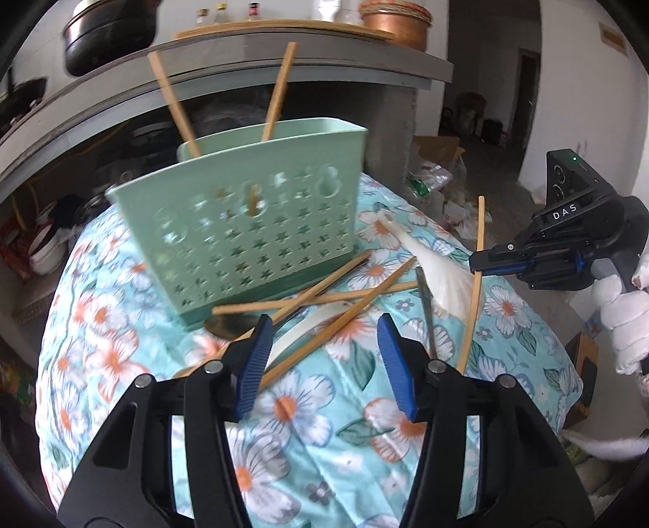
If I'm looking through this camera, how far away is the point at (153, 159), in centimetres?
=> Its depth is about 60.5 centimetres.
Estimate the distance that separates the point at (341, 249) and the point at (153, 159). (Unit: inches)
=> Roughly 29.0 inches.
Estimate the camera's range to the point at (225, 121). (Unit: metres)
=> 0.485 metres, roughly.
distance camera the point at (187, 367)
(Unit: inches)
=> It's roughly 6.1 inches from the lens.
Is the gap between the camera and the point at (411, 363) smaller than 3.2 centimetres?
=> nope
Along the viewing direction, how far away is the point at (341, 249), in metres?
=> Depth: 0.236 metres.
